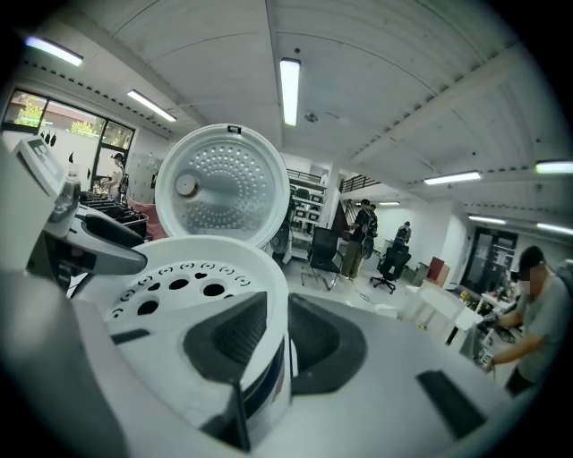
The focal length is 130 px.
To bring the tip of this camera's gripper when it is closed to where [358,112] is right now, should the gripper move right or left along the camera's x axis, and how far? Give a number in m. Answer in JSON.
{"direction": "right", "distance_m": 1.242}

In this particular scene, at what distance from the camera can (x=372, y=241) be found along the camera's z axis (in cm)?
273.1

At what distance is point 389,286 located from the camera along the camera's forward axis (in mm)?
2477

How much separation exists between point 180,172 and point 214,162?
73 mm

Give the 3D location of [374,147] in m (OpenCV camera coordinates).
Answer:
(1.947, -1.659, 2.148)

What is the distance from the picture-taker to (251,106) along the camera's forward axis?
1910 mm

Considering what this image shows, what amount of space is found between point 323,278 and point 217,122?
13.944 ft

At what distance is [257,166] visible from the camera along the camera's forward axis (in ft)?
0.809

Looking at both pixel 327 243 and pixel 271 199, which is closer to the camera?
pixel 271 199

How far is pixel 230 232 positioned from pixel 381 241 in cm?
592.5

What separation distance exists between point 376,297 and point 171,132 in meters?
6.855

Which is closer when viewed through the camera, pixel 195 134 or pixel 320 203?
pixel 195 134

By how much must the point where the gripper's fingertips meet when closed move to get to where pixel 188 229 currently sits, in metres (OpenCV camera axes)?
(-0.172, -0.052, 0.135)

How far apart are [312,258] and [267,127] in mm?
2855

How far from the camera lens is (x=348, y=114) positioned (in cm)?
164.7

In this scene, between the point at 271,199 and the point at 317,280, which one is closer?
the point at 271,199

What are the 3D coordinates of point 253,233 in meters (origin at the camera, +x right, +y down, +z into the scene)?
(-0.048, 0.008, 0.262)

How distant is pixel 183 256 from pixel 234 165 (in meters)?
0.182

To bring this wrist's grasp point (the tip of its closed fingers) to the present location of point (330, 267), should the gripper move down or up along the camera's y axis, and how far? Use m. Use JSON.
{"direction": "down", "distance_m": 0.570}

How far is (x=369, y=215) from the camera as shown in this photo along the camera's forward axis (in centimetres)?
263.3

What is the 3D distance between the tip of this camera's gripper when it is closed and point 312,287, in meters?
2.347

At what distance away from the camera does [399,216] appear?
3.848 m

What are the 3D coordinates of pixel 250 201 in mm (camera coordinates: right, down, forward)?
(-54, -53, 254)

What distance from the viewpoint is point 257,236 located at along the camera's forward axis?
0.851ft

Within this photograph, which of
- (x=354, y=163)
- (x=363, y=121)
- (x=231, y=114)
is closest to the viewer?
(x=363, y=121)

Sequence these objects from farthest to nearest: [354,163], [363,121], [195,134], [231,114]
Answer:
[354,163]
[231,114]
[363,121]
[195,134]

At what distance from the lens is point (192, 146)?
0.215 metres
